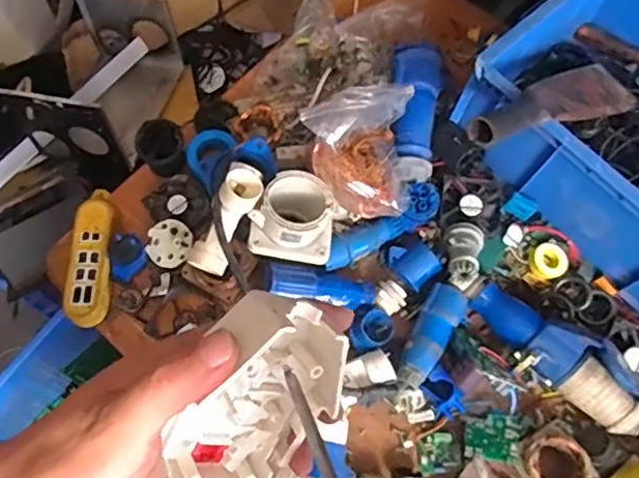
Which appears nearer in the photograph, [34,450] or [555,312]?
[34,450]

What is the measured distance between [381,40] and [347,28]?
0.060 metres

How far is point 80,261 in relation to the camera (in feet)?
2.593

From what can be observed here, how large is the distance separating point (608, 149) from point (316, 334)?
74.5 centimetres

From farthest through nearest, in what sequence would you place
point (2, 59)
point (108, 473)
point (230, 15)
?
point (230, 15), point (2, 59), point (108, 473)

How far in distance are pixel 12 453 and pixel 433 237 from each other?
2.206 ft

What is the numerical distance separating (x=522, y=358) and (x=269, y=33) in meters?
0.930

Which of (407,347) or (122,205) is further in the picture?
(122,205)

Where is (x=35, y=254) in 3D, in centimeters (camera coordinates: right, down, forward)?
(-56.6, 3.0, 112.9)

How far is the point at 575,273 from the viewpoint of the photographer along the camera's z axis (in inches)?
32.83

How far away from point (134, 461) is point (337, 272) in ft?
1.976

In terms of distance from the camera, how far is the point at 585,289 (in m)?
0.825

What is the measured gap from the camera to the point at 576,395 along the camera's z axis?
753 millimetres

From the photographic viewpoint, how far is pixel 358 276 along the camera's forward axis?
0.833 m

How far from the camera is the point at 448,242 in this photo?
79.2 cm

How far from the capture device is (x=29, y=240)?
111.9 centimetres

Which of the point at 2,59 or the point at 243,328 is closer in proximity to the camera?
the point at 243,328

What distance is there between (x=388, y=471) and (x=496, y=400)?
0.167 meters

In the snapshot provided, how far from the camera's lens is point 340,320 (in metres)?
0.261

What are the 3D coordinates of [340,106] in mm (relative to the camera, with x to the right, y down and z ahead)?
(23, -155, 684)

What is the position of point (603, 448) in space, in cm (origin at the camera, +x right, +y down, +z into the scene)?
(33.7, 25.0, 74.7)

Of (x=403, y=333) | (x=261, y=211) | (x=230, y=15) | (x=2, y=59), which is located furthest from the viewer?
(x=230, y=15)

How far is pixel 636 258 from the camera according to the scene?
85.0 centimetres
